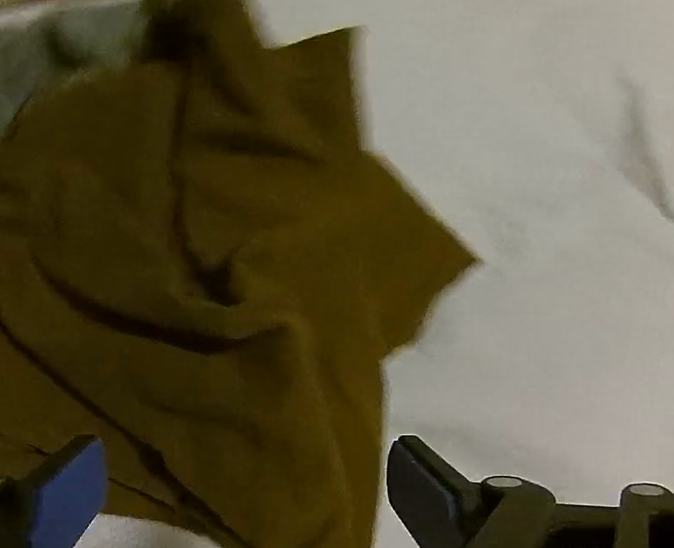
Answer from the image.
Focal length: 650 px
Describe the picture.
A crumpled brown piece of fabric lies on a pale, sheet-like surface, with the open gripper's fingers at the bottom of the view.
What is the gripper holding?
The gripper isn't clearly holding anything; its jaws are open.
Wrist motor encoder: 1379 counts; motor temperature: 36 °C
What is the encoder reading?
The wrist motor encoder reads 1379 counts.
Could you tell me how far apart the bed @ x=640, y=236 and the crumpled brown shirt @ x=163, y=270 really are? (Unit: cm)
Roughly 33.1 centimeters.
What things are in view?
Brown fabric, white sheet-like surface, greyish patch, gripper fingers
